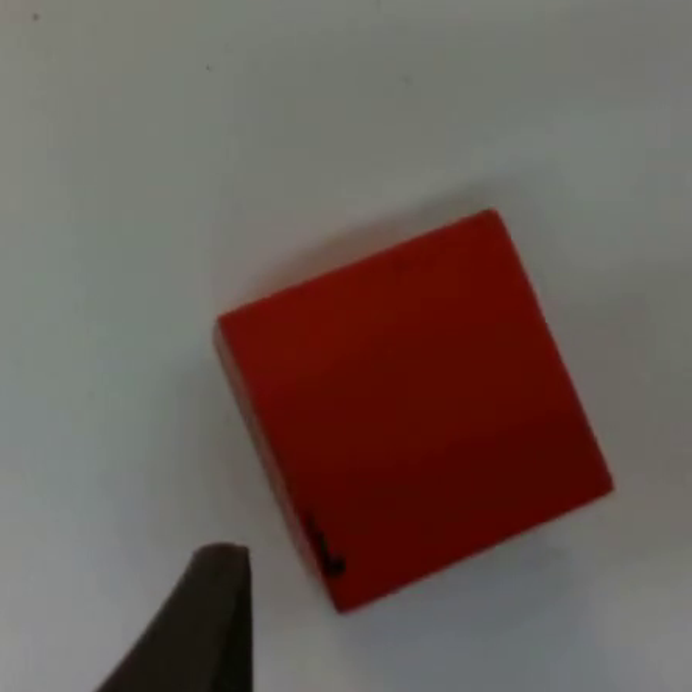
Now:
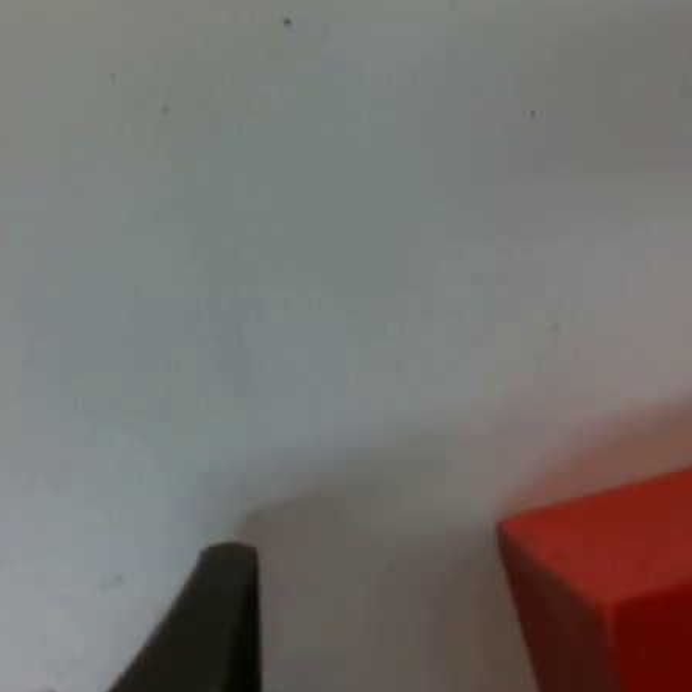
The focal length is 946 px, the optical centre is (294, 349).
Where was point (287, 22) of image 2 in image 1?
[36, 15]
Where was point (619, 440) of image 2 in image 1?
[290, 276]
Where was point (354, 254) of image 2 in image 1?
[102, 170]
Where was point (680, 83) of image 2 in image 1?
[304, 41]
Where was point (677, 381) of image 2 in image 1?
[323, 235]
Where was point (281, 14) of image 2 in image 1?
[31, 10]
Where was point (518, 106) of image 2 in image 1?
[201, 63]
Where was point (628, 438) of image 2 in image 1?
[296, 275]
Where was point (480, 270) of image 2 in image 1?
[189, 173]
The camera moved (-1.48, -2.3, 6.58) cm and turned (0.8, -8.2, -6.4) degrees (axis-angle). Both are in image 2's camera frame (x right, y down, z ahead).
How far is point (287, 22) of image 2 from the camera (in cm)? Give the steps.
Same point in image 1: (36, 15)
Lens distortion: small
Corrected for the turn = (36, 15) rotated by (-0.8, 8.2, 6.4) degrees = (214, 20)
Disparity in x = 214 - 287 = -73 px
Pixels from centre = 214 - 294 = -80 px
Depth = (focal length * move right - pixels from centre * move ahead) / disparity = (946 * (-1.48) - (-80) * 6.58) / (-73) = (-1400.08 - (-526.4)) / (-73) = -873.68 / (-73) = 12.0 cm
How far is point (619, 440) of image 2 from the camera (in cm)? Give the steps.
Same point in image 1: (290, 276)
Lens distortion: small
Corrected for the turn = (290, 276) rotated by (-0.8, 8.2, 6.4) degrees = (433, 296)
Disparity in x = 433 - 619 = -186 px
Pixels from centre = 433 - 294 = 139 px
Depth = (focal length * move right - pixels from centre * move ahead) / disparity = (946 * (-1.48) - 139 * 6.58) / (-186) = (-1400.08 - 914.62) / (-186) = -2314.7 / (-186) = 12.4 cm
